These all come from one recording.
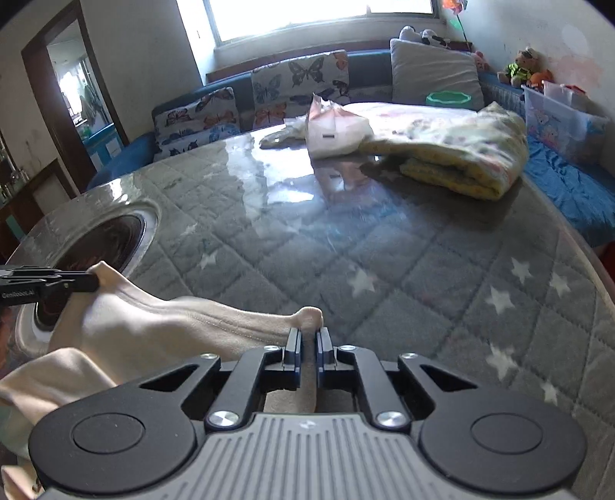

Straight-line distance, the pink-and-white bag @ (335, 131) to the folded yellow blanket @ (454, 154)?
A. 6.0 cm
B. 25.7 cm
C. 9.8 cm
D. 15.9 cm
D. 15.9 cm
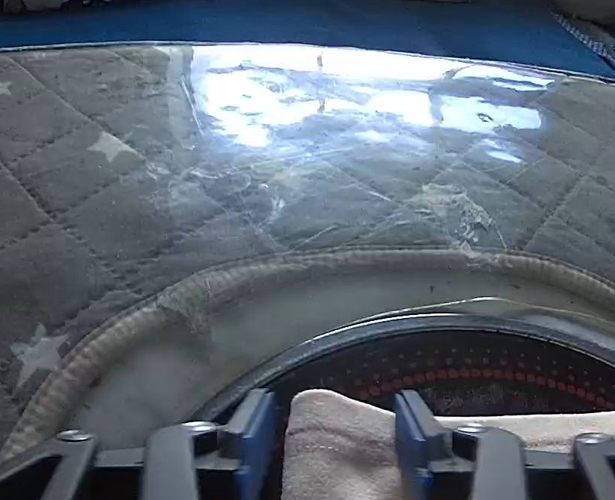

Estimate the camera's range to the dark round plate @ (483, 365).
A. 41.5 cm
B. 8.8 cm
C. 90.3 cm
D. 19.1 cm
D. 19.1 cm
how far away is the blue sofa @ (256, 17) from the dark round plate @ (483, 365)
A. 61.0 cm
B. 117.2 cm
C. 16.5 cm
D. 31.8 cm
B. 117.2 cm
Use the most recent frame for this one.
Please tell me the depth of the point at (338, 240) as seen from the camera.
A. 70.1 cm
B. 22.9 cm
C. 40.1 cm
B. 22.9 cm
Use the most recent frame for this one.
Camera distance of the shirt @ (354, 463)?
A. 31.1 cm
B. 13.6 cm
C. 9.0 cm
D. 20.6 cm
B. 13.6 cm
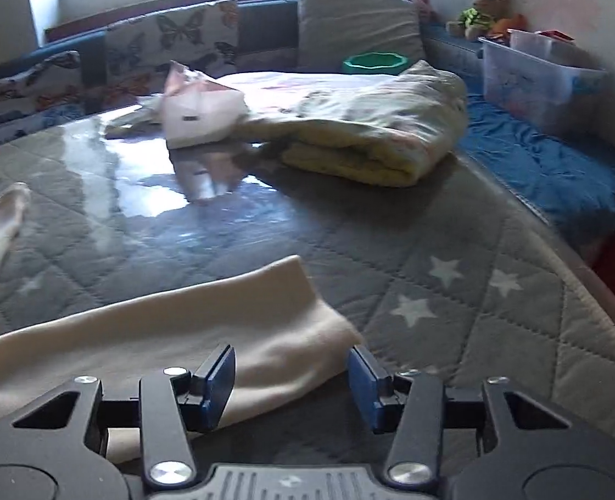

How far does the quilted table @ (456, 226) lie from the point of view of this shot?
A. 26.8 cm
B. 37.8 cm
A. 26.8 cm
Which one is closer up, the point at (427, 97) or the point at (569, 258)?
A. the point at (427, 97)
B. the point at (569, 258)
B. the point at (569, 258)
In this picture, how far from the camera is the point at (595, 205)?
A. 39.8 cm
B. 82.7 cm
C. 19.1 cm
B. 82.7 cm
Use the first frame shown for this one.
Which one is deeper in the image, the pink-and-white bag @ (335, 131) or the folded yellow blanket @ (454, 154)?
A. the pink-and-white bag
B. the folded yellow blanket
A. the pink-and-white bag
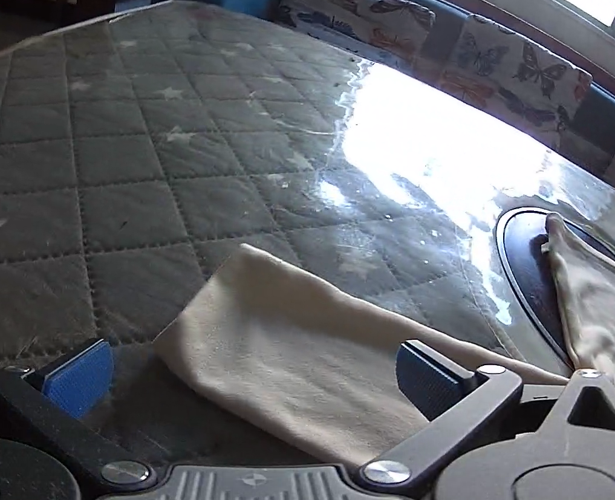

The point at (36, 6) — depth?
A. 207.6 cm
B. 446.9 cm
A. 207.6 cm
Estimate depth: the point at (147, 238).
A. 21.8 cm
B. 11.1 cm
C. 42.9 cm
A. 21.8 cm
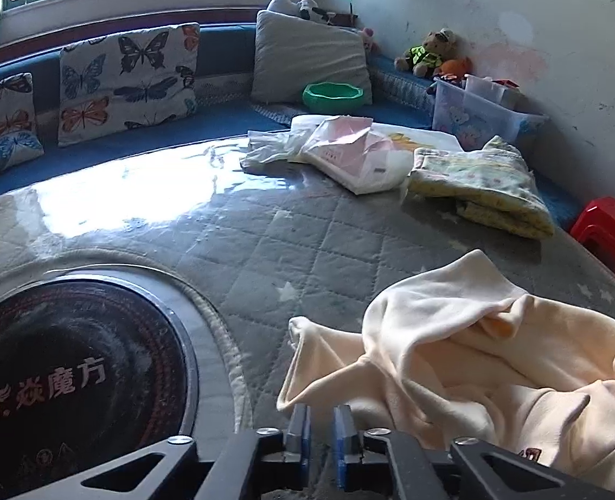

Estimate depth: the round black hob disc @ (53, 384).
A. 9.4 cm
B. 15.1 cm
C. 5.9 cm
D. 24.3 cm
D. 24.3 cm
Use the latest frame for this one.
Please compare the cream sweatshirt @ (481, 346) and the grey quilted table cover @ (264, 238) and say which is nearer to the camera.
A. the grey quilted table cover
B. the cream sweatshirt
B. the cream sweatshirt
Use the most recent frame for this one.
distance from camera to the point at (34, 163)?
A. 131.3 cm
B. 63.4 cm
A. 131.3 cm
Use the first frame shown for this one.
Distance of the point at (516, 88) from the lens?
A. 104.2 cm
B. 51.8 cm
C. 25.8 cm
A. 104.2 cm
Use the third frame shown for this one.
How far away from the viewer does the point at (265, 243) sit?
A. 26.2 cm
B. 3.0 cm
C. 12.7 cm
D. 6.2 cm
A. 26.2 cm
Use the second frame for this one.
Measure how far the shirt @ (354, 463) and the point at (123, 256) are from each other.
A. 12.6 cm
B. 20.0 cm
A. 12.6 cm
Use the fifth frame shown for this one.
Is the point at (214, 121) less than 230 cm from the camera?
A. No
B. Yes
B. Yes
